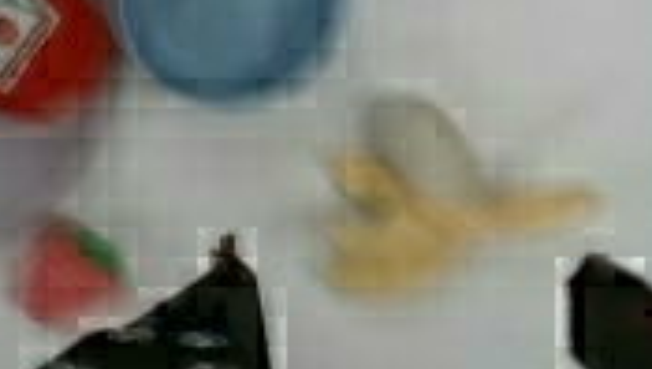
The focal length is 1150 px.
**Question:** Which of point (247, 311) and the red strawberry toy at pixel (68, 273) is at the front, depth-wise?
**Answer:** Point (247, 311)

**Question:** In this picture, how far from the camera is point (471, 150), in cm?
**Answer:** Approx. 58.3 cm

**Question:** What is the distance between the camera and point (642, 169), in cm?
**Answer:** Approx. 59.4 cm

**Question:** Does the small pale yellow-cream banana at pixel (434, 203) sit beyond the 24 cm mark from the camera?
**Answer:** Yep

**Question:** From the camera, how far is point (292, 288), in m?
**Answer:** Approx. 0.579 m

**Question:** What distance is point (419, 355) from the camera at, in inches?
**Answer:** Approx. 23.1 in

